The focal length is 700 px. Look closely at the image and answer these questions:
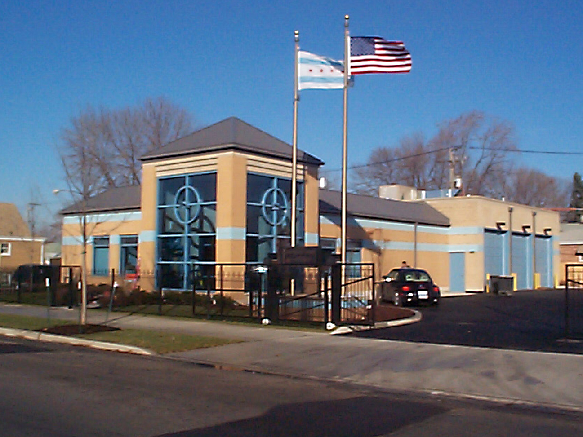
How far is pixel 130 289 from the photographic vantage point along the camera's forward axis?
30.6 meters

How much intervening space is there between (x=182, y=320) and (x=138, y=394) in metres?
11.7

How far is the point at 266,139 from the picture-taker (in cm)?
2924

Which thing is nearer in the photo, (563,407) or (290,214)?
(563,407)

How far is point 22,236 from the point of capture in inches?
2429

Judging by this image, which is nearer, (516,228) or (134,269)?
(134,269)

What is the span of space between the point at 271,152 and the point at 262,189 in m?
1.52

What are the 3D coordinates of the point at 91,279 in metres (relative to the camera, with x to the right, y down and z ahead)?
(-10.76, 3.26, 37.61)

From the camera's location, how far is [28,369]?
13.1m

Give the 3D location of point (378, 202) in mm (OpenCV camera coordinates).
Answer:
(5454, -1014, 43665)

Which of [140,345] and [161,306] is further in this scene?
[161,306]

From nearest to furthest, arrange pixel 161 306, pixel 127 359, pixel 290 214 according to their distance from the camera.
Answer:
1. pixel 127 359
2. pixel 161 306
3. pixel 290 214

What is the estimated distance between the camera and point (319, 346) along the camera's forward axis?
644 inches

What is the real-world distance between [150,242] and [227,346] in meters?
14.0

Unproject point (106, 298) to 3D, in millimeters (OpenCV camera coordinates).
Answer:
(-7094, 3087, 26802)

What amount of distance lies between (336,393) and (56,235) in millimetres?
55650

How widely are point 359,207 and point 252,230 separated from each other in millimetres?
13507

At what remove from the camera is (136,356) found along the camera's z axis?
1547 centimetres

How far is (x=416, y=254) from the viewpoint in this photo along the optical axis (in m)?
42.3

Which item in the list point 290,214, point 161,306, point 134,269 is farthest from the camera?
point 134,269

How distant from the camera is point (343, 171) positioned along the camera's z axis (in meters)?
24.5

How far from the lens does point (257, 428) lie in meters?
8.49

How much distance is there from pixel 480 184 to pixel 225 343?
5346cm
